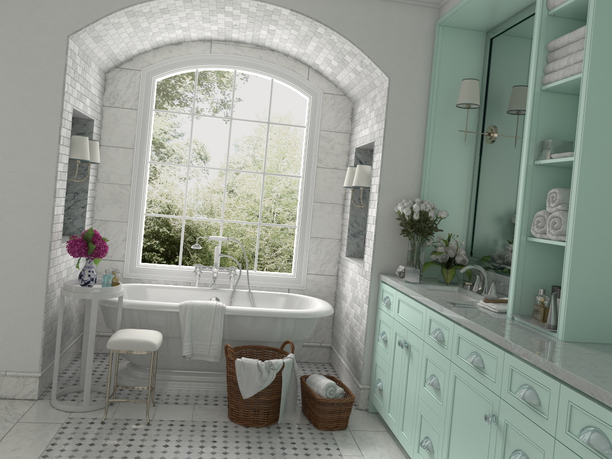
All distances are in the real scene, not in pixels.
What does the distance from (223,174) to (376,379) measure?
6835mm

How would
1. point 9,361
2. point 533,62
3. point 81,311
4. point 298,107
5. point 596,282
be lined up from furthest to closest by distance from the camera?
1. point 298,107
2. point 81,311
3. point 9,361
4. point 533,62
5. point 596,282

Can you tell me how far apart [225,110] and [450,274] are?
24.1 feet

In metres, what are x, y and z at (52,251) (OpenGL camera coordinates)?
(-1.92, -0.34, -4.02)

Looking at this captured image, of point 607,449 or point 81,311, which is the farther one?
point 81,311

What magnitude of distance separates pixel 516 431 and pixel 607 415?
589 millimetres

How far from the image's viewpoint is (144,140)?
17.2 ft

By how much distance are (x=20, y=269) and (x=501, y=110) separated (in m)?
3.84

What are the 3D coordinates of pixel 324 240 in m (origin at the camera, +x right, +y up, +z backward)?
(0.19, -0.35, -5.53)

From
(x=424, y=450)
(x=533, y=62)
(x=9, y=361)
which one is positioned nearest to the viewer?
(x=533, y=62)

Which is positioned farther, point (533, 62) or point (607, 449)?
point (533, 62)

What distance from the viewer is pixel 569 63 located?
266 centimetres

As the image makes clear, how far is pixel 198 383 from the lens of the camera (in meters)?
4.43

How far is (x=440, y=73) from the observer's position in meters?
4.35

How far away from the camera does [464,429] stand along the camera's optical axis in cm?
272

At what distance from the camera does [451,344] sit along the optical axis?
2942mm

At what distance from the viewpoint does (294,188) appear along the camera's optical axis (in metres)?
10.6

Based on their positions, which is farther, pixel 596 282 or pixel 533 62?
pixel 533 62

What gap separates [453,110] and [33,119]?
3.28m

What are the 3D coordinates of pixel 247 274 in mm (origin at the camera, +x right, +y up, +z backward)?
(-577, -655, -5189)

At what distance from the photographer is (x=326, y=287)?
5545 mm

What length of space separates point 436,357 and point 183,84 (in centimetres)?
843

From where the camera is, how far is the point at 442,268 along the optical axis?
401 centimetres
